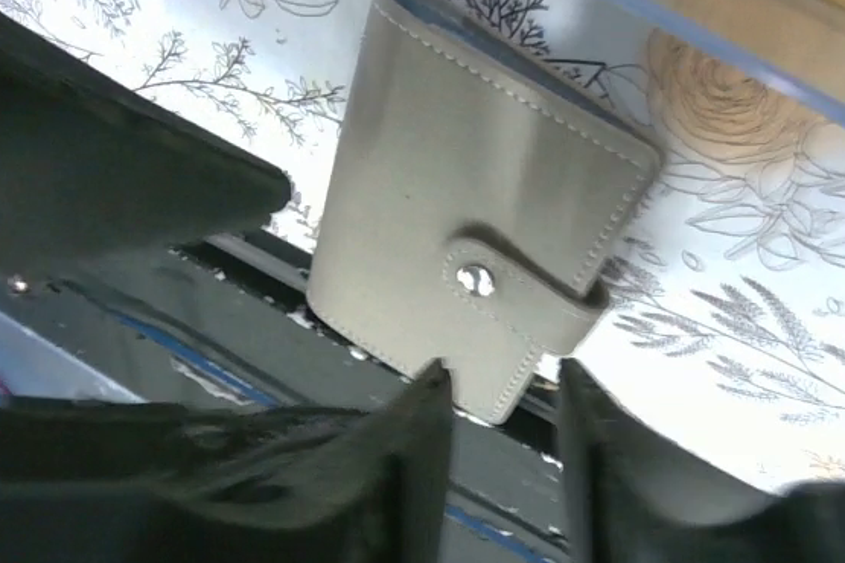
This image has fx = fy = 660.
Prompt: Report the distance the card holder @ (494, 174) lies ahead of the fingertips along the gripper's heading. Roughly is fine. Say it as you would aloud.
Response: Forty-two millimetres

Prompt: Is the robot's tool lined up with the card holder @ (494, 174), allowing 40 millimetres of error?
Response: Yes

